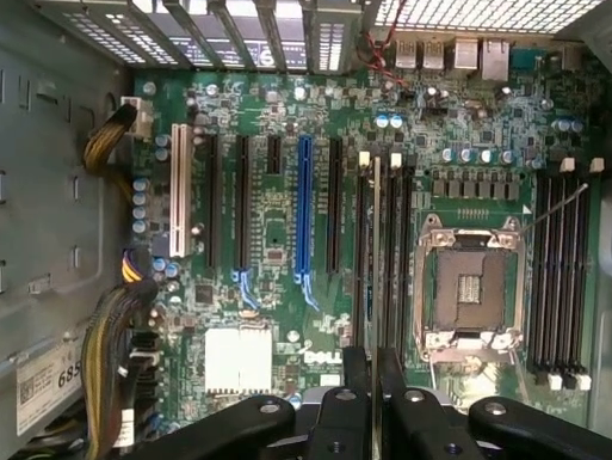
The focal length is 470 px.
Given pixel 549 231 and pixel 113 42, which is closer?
pixel 113 42

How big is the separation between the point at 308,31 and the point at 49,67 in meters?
0.128

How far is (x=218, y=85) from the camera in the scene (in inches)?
12.42

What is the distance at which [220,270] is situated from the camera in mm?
324

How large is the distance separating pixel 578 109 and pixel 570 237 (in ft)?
0.289

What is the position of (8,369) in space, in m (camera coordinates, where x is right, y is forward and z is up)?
(-0.128, 0.209, -0.060)

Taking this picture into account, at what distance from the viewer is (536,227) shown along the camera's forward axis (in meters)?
0.314

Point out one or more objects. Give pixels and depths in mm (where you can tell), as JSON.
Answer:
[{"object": "green motherboard", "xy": [274, 238], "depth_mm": 321}, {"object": "ram", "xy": [376, 262]}, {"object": "square chip socket", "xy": [469, 287], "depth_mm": 319}]

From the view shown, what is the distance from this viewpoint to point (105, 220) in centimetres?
29.7

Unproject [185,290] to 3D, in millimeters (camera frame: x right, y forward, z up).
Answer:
(-82, 325, -41)

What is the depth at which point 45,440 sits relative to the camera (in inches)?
9.97

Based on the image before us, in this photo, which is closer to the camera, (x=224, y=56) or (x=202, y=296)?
(x=224, y=56)

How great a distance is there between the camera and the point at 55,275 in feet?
0.810

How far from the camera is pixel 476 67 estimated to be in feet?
0.935

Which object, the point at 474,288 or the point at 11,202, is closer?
the point at 11,202

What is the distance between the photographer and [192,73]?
31.5 cm

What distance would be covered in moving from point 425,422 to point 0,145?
0.199 metres

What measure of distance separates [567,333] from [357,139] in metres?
0.200
